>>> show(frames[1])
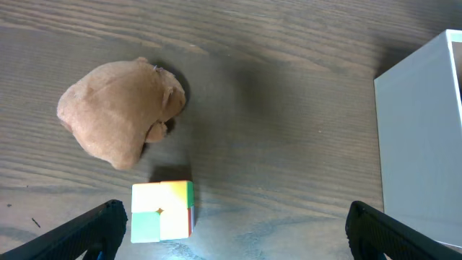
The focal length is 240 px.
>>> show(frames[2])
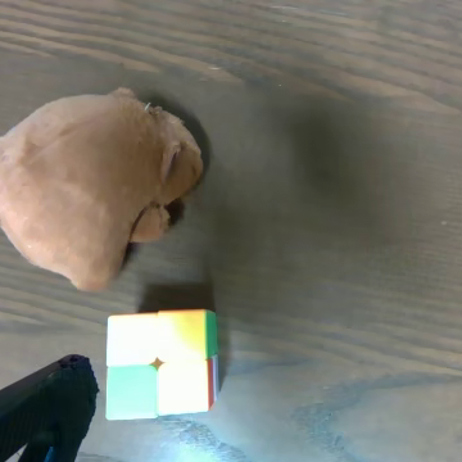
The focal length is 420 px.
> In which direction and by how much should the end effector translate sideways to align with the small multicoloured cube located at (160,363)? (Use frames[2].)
Maybe 2.4 inches left.
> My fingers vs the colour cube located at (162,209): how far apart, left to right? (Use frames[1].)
About 2.4 inches left, I think.
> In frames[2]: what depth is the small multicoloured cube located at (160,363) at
I'd estimate 8.1 inches.
